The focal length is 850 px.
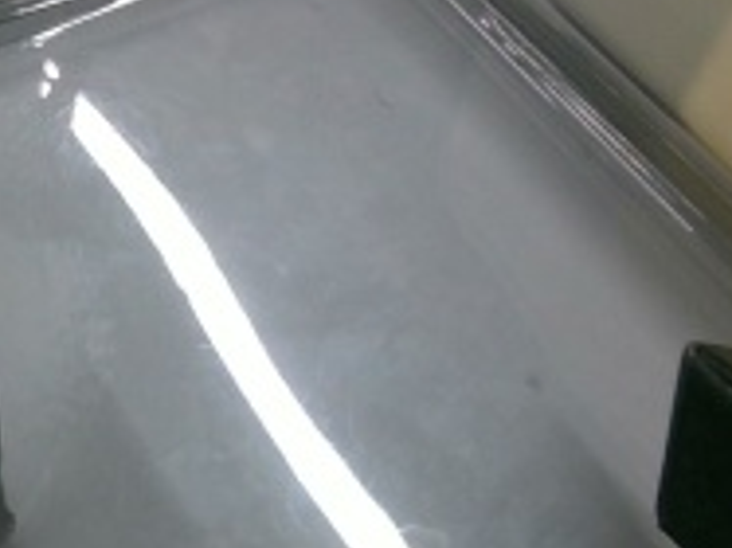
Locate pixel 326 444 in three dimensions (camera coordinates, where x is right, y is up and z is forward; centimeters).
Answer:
(-0.5, -2.2, 11.0)

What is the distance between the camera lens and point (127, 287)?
0.118 metres

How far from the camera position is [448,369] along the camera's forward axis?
118 mm

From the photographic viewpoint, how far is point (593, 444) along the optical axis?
11.5 cm

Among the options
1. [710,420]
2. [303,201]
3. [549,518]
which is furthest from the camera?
[303,201]

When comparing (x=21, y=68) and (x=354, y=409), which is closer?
(x=354, y=409)

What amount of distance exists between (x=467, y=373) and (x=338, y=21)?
0.071 meters

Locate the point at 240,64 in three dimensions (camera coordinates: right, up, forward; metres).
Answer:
(-0.022, 0.035, 0.145)

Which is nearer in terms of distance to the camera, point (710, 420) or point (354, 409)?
point (710, 420)

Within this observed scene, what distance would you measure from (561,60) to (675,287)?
45 millimetres

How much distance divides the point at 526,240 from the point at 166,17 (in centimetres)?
7.3

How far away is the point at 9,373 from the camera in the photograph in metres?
0.109

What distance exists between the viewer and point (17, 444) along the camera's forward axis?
10.3cm

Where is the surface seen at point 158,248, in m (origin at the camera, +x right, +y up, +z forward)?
(-0.031, 0.004, 0.123)

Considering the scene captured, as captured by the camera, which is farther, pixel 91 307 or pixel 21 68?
pixel 21 68

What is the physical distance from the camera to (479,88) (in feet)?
0.488

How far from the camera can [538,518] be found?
108 mm

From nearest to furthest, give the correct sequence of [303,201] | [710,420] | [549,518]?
[710,420]
[549,518]
[303,201]

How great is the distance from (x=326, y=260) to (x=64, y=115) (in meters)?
0.050

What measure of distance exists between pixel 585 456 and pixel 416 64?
72mm

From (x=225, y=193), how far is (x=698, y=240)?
0.235ft

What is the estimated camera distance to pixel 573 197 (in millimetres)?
138

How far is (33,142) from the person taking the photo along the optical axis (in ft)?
0.428
